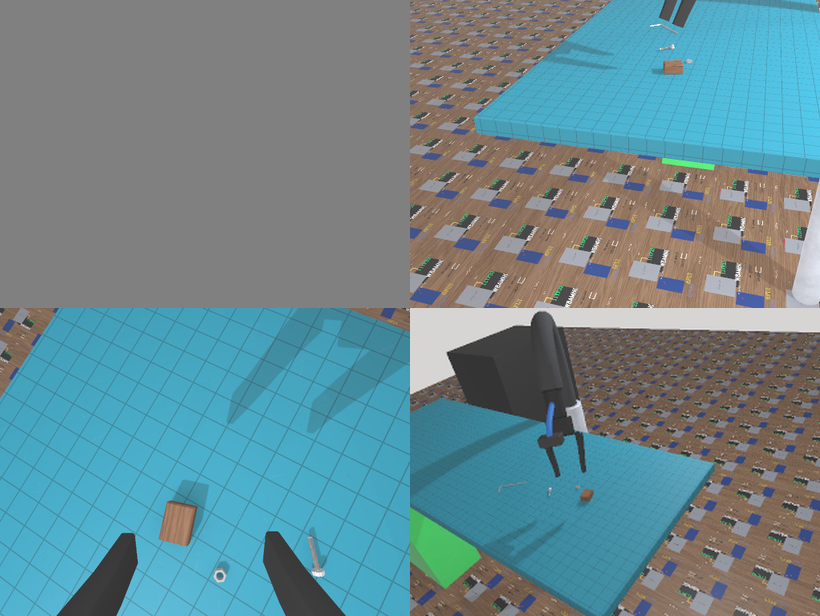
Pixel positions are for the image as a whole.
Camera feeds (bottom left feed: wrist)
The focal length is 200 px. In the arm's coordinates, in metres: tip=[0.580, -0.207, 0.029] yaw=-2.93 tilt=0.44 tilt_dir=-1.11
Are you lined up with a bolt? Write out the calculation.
Bolt: at (316, 568)
Spot straight below the gripper: (211, 522)
Offset right in the picture ≈ 0.086 m
Offset up in the picture ≈ -0.034 m
Picture right, in the arm's axes = (cos(yaw), sin(yaw)) = (cos(-2.93), sin(-2.93)) = (-0.978, -0.210)
Picture up, in the arm's axes = (-sin(yaw), cos(yaw)) = (0.210, -0.978)
Move = offset right · picture right + offset up · picture up = 0.086 · (-0.978, -0.210) + (-0.034) · (0.210, -0.978) = (-0.091, 0.015) m
Goal = tip + move = (0.580, -0.207) + (-0.091, 0.015) = (0.489, -0.192) m
Length of the move = √((-0.091)² + 0.015²) = 0.092 m
Lined up (within 0.02 m)? 0.092 ≥ 0.02, so no
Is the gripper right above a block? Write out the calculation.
Block: at (178, 523)
Spot straight below the gripper: (211, 522)
Offset right in the picture ≈ -0.026 m
Offset up in the picture ≈ 0.003 m
Picture right, in the arm's axes = (cos(yaw), sin(yaw)) = (cos(-2.93), sin(-2.93)) = (-0.978, -0.210)
Picture up, in the arm's axes = (-sin(yaw), cos(yaw)) = (0.210, -0.978)
Move = offset right · picture right + offset up · picture up = -0.026 · (-0.978, -0.210) + 0.003 · (0.210, -0.978) = (0.026, 0.003) m
Goal = tip + move = (0.580, -0.207) + (0.026, 0.003) = (0.606, -0.204) m
Length of the move = √(0.026² + 0.003²) = 0.026 m
Lined up (within 0.02 m)? 0.026 ≥ 0.02, so no
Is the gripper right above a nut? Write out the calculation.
Nut: at (217, 577)
Spot straight below the gripper: (211, 522)
Offset right in the picture ≈ 0.005 m
Offset up in the picture ≈ -0.045 m
Picture right, in the arm's axes = (cos(yaw), sin(yaw)) = (cos(-2.93), sin(-2.93)) = (-0.978, -0.210)
Picture up, in the arm's axes = (-sin(yaw), cos(yaw)) = (0.210, -0.978)
Move = offset right · picture right + offset up · picture up = 0.005 · (-0.978, -0.210) + (-0.045) · (0.210, -0.978) = (-0.014, 0.043) m
Goal = tip + move = (0.580, -0.207) + (-0.014, 0.043) = (0.566, -0.164) m
Length of the move = √((-0.014)² + 0.043²) = 0.045 m
Lined up (within 0.02 m)? 0.045 ≥ 0.02, so no
